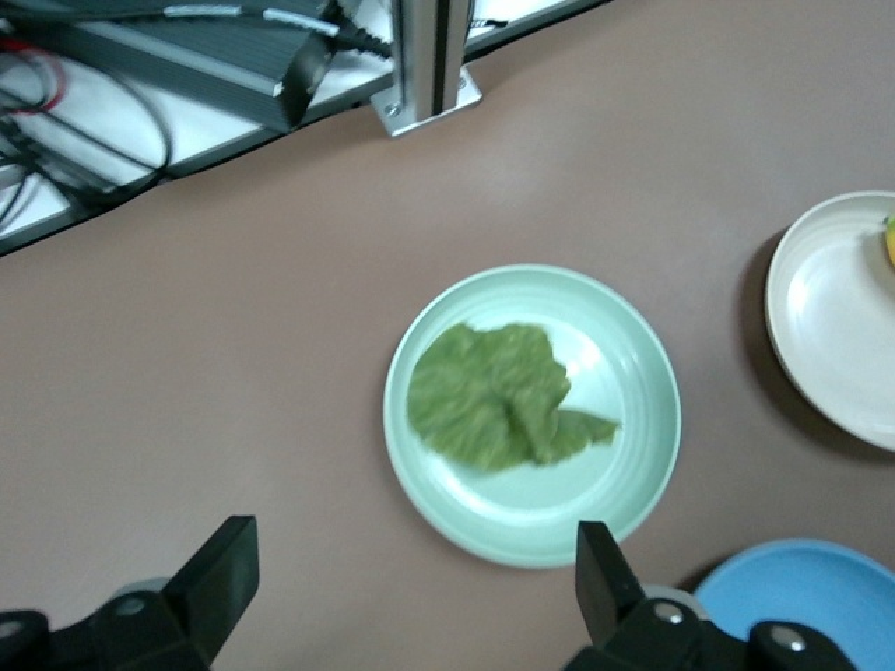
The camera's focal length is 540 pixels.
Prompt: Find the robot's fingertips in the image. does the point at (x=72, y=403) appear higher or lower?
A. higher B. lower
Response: A

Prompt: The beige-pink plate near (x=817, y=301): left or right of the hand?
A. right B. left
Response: A

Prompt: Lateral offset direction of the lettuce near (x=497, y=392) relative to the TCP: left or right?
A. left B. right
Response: B

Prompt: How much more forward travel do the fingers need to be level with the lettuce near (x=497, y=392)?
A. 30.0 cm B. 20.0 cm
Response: B

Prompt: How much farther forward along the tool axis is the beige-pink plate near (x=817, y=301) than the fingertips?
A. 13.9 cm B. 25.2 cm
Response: B

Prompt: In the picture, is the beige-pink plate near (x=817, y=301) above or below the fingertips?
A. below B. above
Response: B

